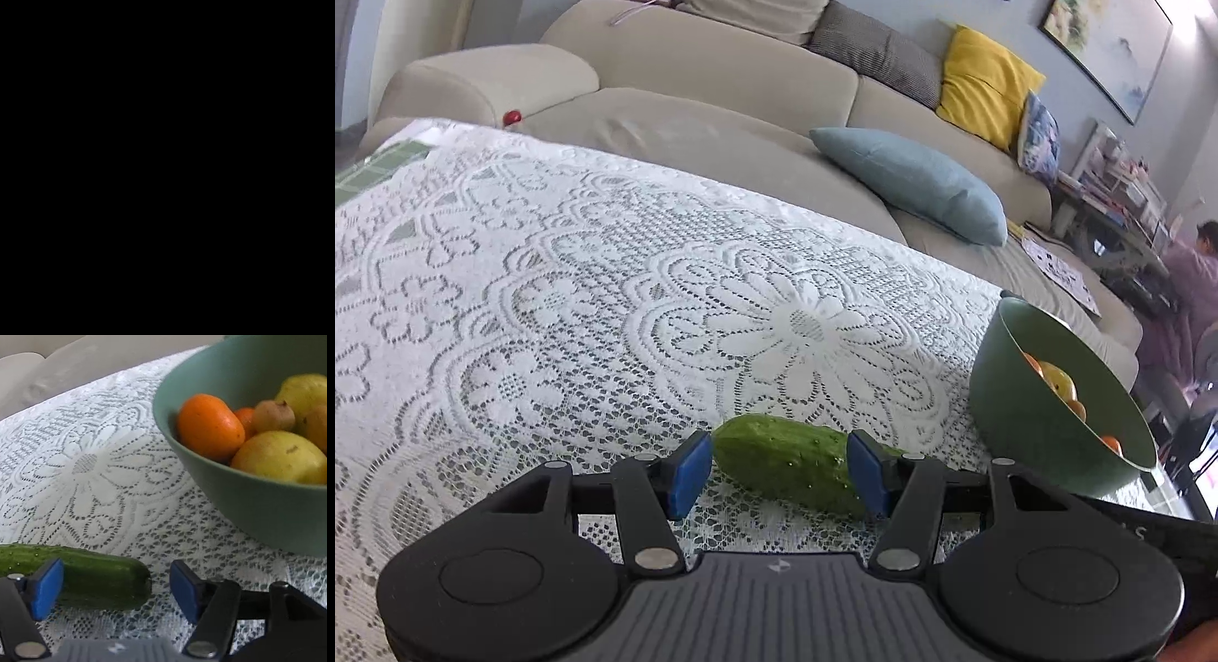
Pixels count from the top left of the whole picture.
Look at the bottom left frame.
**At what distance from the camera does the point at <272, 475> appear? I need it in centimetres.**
Roughly 13.3 centimetres.

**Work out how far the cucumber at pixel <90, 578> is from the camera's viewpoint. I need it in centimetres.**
About 13.7 centimetres from the camera.

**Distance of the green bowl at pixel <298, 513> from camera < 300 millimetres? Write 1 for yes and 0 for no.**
1

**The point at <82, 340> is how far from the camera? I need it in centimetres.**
The depth is 88.8 centimetres.

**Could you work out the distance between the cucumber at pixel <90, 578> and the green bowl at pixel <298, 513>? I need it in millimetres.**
About 99 millimetres apart.

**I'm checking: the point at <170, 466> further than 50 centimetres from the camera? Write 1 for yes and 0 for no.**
0

